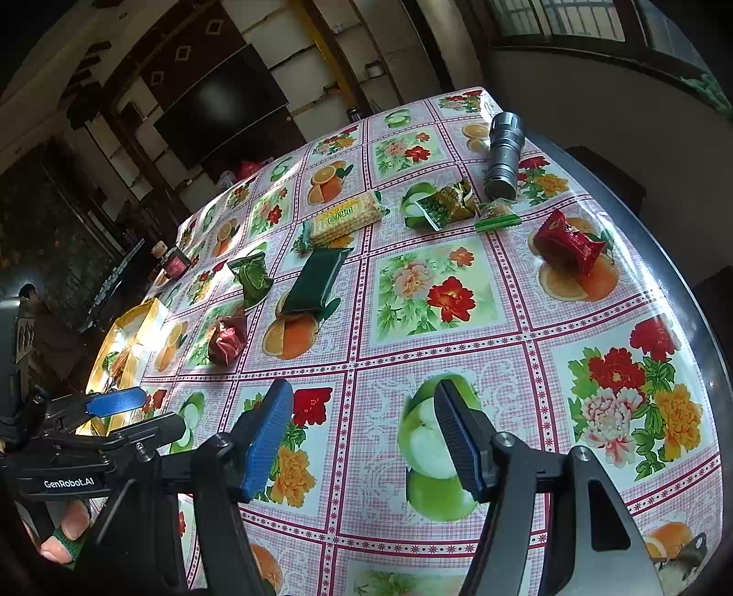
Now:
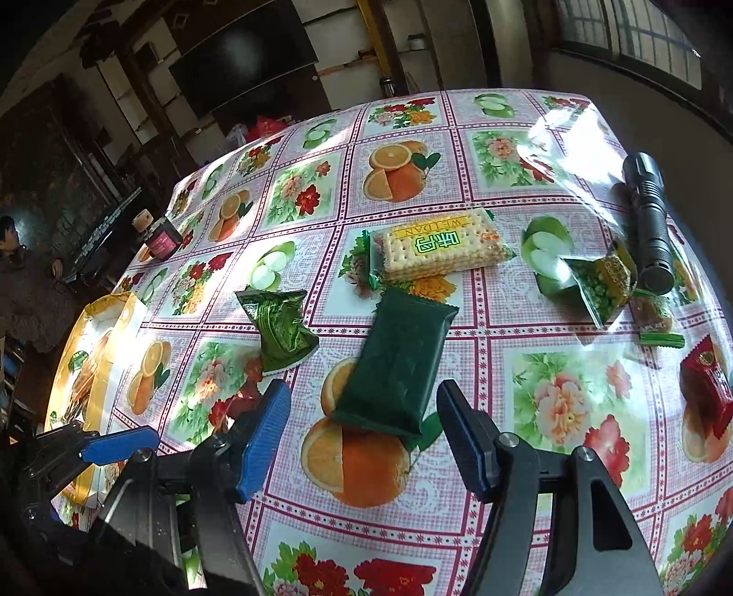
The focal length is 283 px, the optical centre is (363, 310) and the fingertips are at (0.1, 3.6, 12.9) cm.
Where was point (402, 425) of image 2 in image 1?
[312, 306]
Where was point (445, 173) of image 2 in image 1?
[355, 177]
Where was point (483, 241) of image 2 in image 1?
[366, 207]
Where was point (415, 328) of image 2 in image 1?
[324, 262]
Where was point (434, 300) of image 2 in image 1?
[340, 248]
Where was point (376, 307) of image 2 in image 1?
[307, 259]
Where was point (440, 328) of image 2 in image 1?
[338, 257]
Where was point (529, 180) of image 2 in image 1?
[409, 164]
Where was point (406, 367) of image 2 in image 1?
[316, 279]
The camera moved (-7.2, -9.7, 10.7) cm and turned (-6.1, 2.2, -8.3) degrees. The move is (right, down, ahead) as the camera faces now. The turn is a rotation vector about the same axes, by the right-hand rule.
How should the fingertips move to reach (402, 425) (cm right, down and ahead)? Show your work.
In image 1: (312, 306)
Lens distortion: small
With the camera's turn undone = (312, 306) rotated by (6.1, -2.2, 8.3) degrees = (304, 267)
Parallax in y = 267 - 425 = -158 px
Pixels from centre = 267 - 310 = -43 px
Depth = (focal length * move down - pixels from centre * move ahead) / parallax = (283 * (-9.7) - (-43) * 10.7) / (-158) = (-2745.1 - (-460.1)) / (-158) = -2285 / (-158) = 14.5 cm
Right of the camera: about 2.1 cm
Down from the camera: about 6.3 cm
From the fingertips = (right, down, depth) - fingertips = (2.1, 6.3, 14.5) - (0.1, 3.6, 12.9) = (2.0, 2.7, 1.6) cm
Between the fingers? no
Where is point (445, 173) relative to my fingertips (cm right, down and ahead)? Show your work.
In image 1: (355, 177)
Lens distortion: too large to triangulate
Estimated depth: about 23.6 cm
Right of the camera: about 7.7 cm
Down from the camera: about -12.8 cm
From the fingertips = (right, down, depth) - fingertips = (7.7, -12.8, 23.6) - (0.1, 3.6, 12.9) = (7.6, -16.4, 10.7) cm
Between the fingers? no
